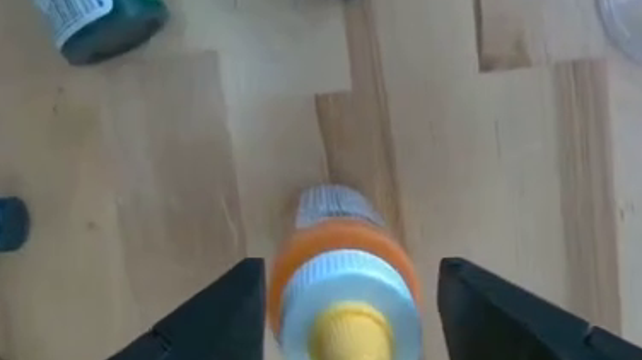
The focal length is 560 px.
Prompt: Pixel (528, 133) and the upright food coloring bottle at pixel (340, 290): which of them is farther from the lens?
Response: pixel (528, 133)

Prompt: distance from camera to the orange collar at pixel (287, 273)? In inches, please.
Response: ~4.2 in

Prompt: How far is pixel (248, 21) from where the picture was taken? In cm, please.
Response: ~18.6 cm

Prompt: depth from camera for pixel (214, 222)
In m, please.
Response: ~0.194 m

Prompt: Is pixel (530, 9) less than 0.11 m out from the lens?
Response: no

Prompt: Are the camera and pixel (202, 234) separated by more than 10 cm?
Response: yes

